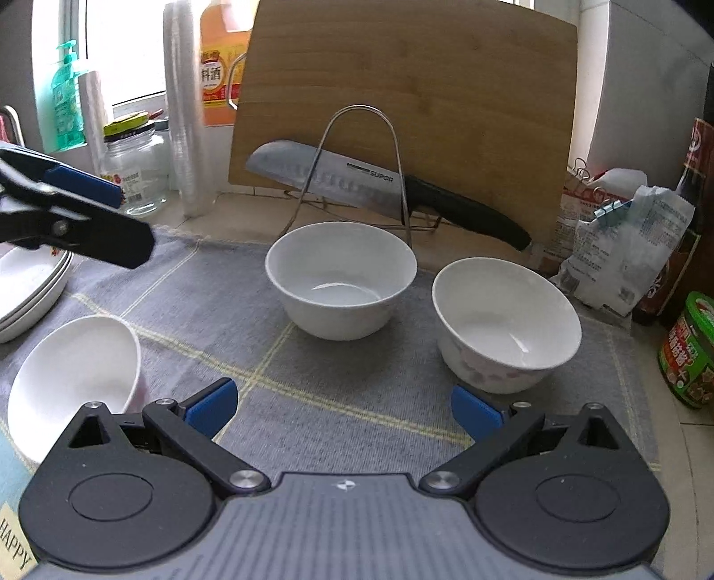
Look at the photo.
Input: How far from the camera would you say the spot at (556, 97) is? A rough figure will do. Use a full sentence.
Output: The estimated depth of the spot at (556, 97) from the camera is 23 cm.
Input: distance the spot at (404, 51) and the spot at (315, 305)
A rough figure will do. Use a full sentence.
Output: The distance of the spot at (404, 51) from the spot at (315, 305) is about 27 cm.
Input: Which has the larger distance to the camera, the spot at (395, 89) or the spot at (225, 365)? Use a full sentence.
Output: Measured from the camera, the farther of the spot at (395, 89) and the spot at (225, 365) is the spot at (395, 89).
